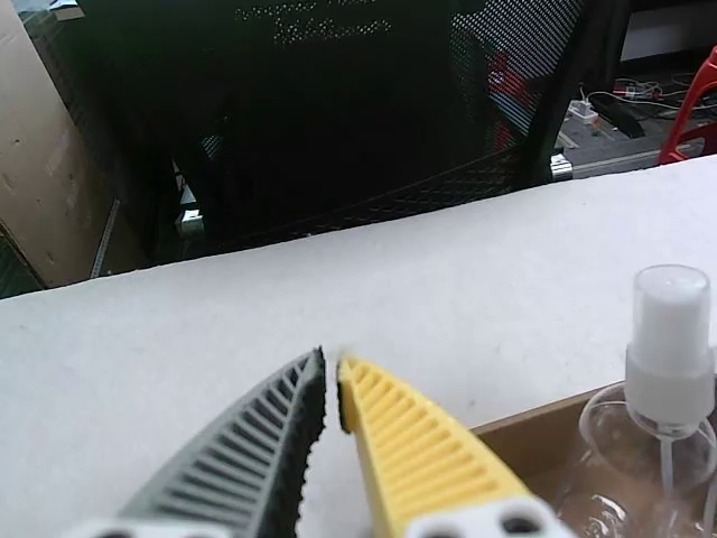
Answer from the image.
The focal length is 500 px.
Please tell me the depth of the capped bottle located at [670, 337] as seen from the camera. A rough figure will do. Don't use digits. fifteen centimetres
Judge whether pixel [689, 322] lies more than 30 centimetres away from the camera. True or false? false
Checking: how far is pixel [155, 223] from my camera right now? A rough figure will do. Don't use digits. two hundred three centimetres
